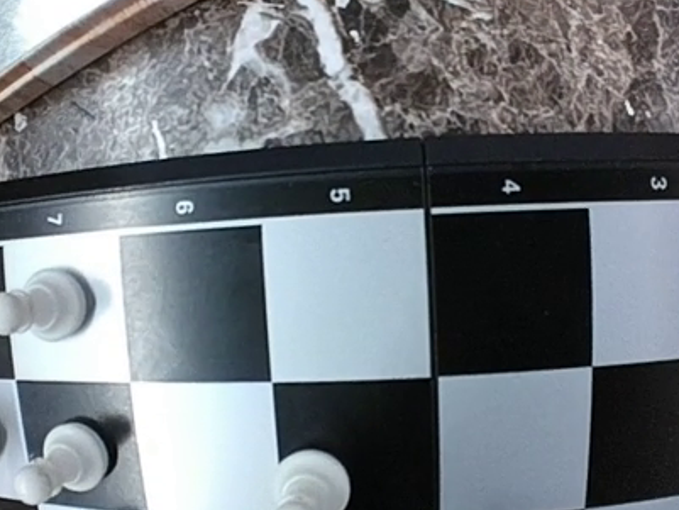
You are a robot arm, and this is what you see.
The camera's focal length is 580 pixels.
> Give me the range from the camera to the surface at 520,105. In cm, please.
12 cm
> Compute the depth of the surface at 27,412 in camera coordinates. In cm, please.
12 cm
> Could you estimate how far the surface at 347,173 is from the camera? In cm, please.
11 cm
> Tell me the distance from the viewpoint to the surface at 188,275. In cm, please.
12 cm
> What's the camera's distance to the surface at 12,105? In cm, please.
13 cm
> From the camera, how far is the surface at 259,236? In cm, please.
11 cm
